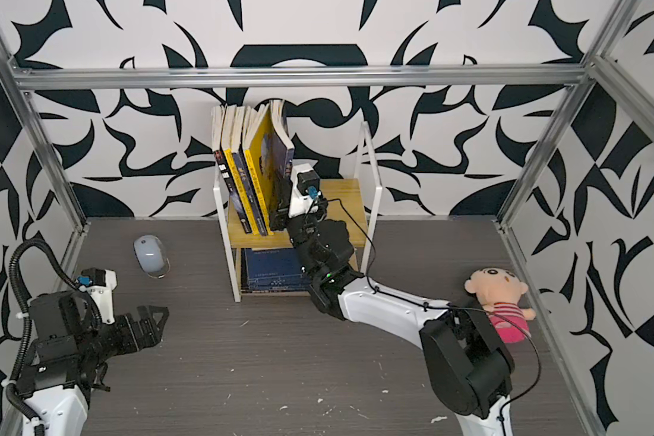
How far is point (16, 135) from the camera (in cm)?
101.4
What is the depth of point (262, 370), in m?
0.957
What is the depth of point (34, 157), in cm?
107.7
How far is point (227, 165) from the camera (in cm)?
79.3
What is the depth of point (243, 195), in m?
0.845
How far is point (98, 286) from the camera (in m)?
0.714
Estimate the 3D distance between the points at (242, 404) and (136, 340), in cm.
29.5
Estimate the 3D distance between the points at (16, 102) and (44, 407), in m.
0.756
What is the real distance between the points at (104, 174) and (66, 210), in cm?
15.4
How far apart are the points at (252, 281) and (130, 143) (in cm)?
46.0
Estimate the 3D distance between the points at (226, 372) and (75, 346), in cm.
39.6
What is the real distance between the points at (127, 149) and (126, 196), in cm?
15.3
